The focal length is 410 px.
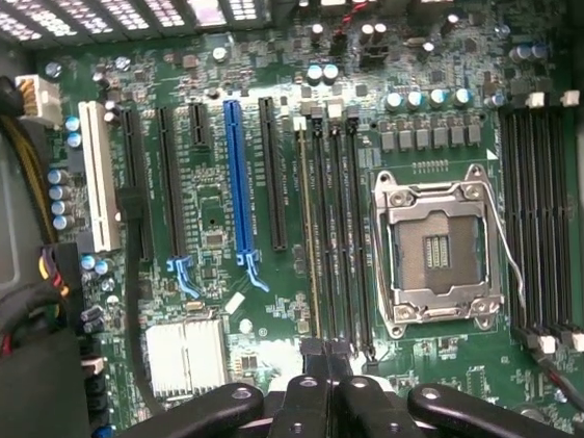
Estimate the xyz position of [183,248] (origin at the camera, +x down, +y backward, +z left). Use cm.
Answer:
(1.8, -24.9, 6.5)

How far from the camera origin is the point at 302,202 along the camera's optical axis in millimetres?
250

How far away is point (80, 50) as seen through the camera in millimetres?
251

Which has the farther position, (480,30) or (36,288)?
(480,30)

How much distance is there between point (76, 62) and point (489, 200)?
26.5cm

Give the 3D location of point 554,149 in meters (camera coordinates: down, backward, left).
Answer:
(-0.042, -0.243, -0.160)

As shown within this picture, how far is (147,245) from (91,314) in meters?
0.055

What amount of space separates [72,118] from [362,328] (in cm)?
21.4

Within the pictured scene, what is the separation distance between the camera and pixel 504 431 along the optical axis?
0.083 metres

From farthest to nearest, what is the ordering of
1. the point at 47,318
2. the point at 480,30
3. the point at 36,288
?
1. the point at 480,30
2. the point at 47,318
3. the point at 36,288

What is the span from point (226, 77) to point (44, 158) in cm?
12.0

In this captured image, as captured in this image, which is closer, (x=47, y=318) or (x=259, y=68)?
(x=47, y=318)

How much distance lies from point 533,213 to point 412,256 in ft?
0.257

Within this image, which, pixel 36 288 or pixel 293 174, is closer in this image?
pixel 36 288

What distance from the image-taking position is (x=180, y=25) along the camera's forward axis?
236mm

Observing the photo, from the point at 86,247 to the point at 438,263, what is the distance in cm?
21.5

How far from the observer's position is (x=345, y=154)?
0.249 meters

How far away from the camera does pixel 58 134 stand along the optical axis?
252 mm

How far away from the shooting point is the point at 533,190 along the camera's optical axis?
0.245 m

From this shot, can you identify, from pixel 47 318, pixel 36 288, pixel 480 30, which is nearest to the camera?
pixel 36 288

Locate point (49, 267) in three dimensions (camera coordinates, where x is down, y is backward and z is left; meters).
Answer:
(0.026, -0.219, 0.129)

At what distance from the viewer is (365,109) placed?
9.78 inches

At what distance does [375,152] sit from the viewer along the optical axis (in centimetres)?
24.9
